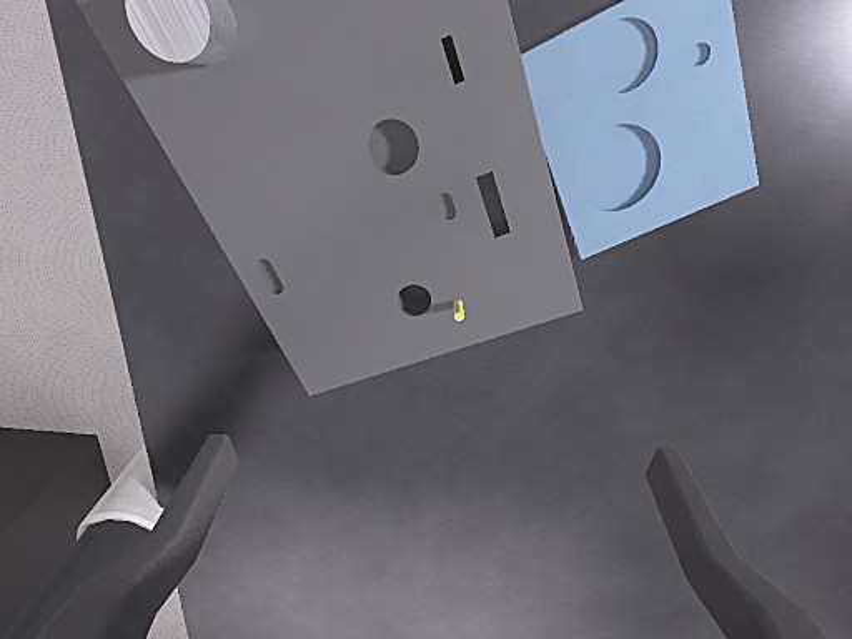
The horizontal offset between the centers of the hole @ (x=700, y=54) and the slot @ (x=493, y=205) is 13.9 cm.
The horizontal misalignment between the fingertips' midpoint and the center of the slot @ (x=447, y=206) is 3.1 cm.
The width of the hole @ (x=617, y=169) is 5.3 cm.
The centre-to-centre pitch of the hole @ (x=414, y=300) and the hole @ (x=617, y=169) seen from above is 13.9 cm.
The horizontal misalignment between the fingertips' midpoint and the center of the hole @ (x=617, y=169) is 12.1 cm.
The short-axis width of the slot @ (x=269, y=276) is 0.9 cm.
